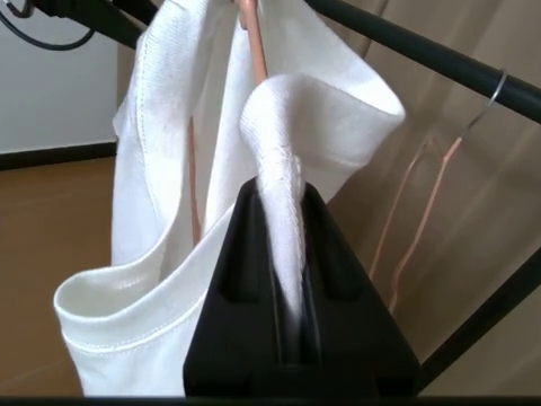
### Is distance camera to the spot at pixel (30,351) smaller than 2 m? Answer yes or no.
Yes

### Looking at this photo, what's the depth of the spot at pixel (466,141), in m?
0.663 m

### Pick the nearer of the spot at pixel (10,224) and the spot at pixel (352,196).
The spot at pixel (352,196)

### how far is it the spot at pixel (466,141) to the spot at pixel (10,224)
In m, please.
1.634 m

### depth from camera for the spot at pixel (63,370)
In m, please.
1.092 m

